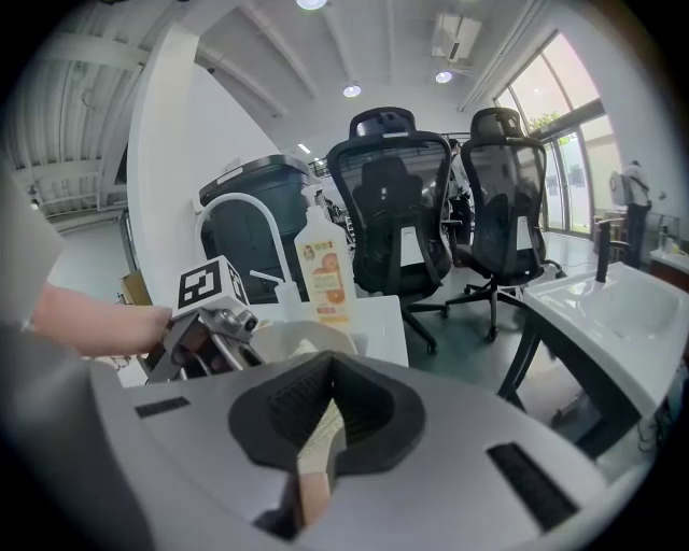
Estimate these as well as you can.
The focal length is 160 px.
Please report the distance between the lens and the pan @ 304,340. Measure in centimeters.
Estimated at 33.8 centimetres.
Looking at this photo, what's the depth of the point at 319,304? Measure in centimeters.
It's 34.0 centimetres away.
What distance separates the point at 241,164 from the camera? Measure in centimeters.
It's about 168.6 centimetres away.
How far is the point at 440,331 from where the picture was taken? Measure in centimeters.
Close to 87.1 centimetres.
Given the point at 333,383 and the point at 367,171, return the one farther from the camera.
The point at 367,171, it's more distant.
